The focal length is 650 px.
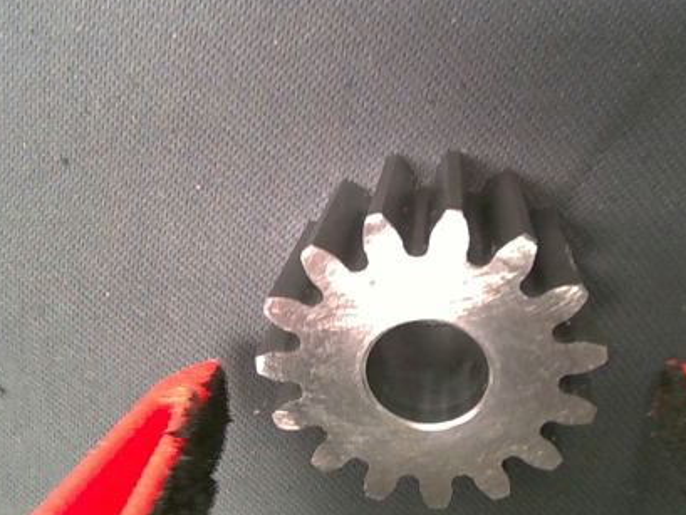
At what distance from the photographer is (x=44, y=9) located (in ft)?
0.294

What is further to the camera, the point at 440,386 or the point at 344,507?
the point at 344,507

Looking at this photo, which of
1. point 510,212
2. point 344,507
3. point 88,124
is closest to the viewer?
point 510,212

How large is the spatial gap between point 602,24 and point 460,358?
0.160ft

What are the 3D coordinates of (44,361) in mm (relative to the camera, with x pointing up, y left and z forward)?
(-18, 51, 115)

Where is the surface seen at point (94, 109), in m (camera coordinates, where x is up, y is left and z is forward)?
(0.021, 0.036, 0.095)

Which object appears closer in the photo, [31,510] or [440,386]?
[440,386]

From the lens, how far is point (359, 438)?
0.085m

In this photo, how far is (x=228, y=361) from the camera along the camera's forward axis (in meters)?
0.110

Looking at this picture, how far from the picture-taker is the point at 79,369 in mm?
115

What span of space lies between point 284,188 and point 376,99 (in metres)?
0.019

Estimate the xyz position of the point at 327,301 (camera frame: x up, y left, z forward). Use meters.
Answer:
(-0.005, 0.002, 0.076)

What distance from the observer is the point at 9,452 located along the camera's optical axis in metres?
0.125

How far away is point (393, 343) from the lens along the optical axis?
95 mm

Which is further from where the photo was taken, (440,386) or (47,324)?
(47,324)

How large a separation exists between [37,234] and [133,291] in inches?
0.68

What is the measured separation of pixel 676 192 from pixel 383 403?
5.0 cm

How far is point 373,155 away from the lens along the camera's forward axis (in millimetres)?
92

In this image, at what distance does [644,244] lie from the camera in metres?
0.091

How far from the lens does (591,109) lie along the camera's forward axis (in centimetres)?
8.4

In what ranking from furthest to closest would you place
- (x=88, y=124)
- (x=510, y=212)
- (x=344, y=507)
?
(x=344, y=507)
(x=88, y=124)
(x=510, y=212)

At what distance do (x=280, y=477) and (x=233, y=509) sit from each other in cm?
1.3

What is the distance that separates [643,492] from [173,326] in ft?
0.277
